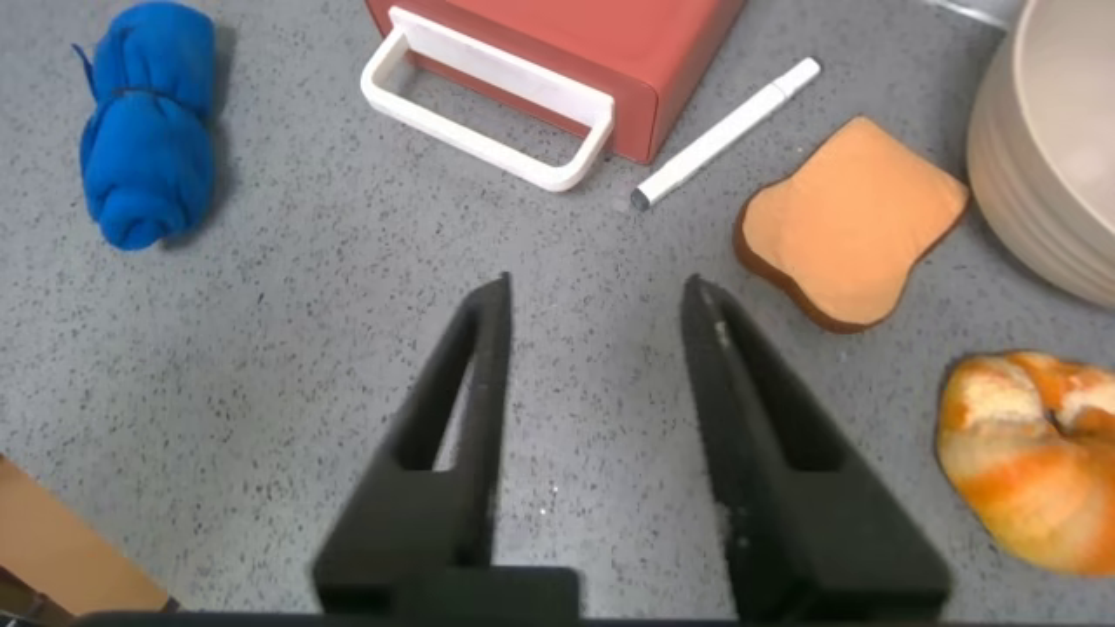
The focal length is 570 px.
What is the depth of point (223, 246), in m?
0.360
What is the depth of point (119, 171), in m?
0.311
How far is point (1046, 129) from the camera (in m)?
0.319
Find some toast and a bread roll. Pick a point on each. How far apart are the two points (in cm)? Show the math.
Toast: at (851, 220), depth ≈ 31.1 cm
Bread roll: at (1032, 455), depth ≈ 25.5 cm
Offset across the image ≈ 12.9 cm
Depth offset = 31.1 − 25.5 = 5.6 cm
Distance = √(offset across the image² + depth offset²) = √(12.9² + 5.6²) = 14.1 cm
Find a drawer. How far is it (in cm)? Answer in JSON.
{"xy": [558, 42], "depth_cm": 28.9}
